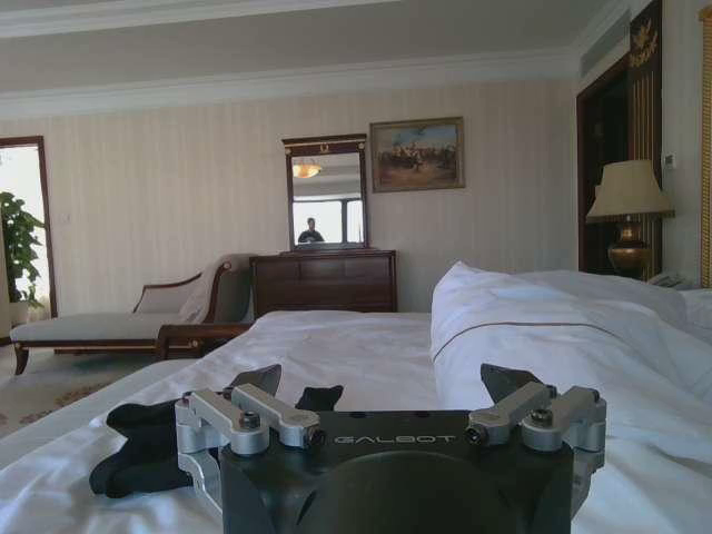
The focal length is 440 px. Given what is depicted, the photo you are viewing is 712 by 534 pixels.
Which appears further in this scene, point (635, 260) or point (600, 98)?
point (600, 98)

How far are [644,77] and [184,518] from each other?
3.170 metres

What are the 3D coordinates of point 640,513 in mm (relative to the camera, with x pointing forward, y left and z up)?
(344, -224, -191)

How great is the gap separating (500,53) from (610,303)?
141.42 inches

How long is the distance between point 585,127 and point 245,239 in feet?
9.839

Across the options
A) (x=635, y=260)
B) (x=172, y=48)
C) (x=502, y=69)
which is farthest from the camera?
(x=502, y=69)

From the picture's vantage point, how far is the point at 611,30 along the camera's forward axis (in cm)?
300.1

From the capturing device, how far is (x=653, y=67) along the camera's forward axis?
248.9 cm

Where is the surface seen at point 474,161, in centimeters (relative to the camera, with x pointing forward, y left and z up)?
(372.7, -99.9, 94.2)

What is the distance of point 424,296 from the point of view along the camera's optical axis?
12.560ft

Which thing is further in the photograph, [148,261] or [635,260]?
[148,261]

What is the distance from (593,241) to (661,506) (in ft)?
11.875

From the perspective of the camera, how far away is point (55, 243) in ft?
13.464

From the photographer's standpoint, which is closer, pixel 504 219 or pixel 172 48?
pixel 172 48

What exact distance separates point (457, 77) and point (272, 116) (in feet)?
5.361

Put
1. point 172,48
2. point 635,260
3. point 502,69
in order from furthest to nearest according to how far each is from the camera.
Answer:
point 502,69 > point 172,48 > point 635,260

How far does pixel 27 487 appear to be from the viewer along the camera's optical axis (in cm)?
55.5

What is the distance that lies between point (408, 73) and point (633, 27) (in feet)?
5.427

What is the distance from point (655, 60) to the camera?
247.9 centimetres

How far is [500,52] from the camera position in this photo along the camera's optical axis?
11.904 ft

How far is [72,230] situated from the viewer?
13.393ft

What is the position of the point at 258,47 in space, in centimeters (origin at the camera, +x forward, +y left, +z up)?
(333.4, 75.2, 172.2)

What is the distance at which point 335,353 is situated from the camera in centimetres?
120.5
